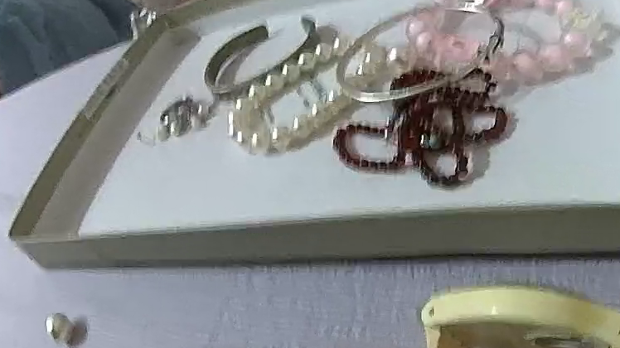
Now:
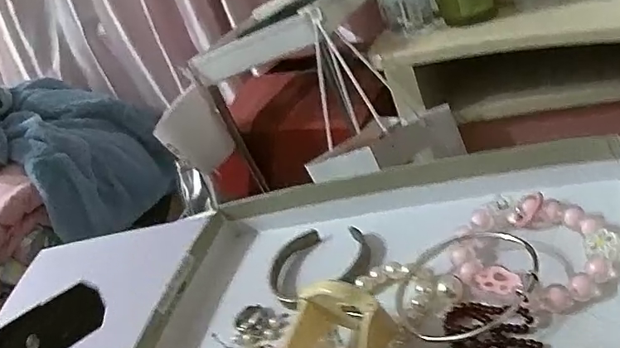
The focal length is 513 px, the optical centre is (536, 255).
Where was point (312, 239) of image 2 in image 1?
[258, 35]
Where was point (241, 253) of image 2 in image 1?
[180, 59]
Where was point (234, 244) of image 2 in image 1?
[173, 51]
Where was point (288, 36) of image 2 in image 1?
out of view
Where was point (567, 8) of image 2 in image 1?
out of view
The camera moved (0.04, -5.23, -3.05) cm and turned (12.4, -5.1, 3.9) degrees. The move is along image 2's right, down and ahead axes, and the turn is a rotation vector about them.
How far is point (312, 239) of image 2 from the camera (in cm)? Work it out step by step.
Match in image 1: (258, 35)
Lens distortion: too large to triangulate
Depth ≈ 30.9 cm
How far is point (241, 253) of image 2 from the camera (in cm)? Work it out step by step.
Match in image 1: (180, 59)
Lens distortion: too large to triangulate
Depth ≈ 32.3 cm
